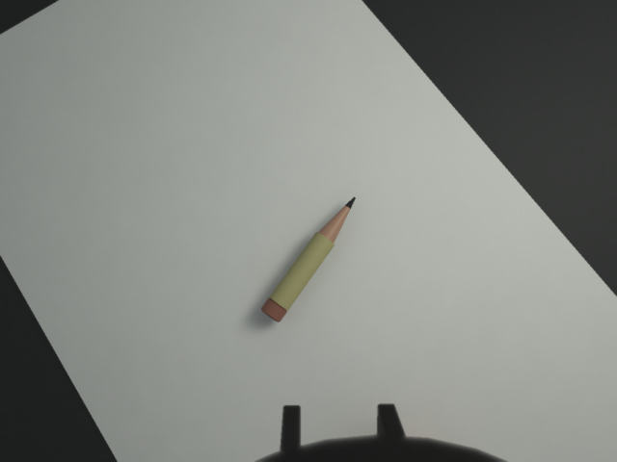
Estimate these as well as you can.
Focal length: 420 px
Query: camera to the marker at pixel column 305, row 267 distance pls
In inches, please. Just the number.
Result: 11.0
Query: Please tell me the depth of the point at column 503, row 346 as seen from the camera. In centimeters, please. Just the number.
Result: 28.2
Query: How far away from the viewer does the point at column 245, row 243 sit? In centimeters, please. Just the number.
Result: 29.8
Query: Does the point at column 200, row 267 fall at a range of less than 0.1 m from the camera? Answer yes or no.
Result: No.
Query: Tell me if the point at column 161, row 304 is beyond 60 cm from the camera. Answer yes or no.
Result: No.
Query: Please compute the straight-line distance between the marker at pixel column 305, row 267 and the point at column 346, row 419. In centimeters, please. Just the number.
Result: 10.3
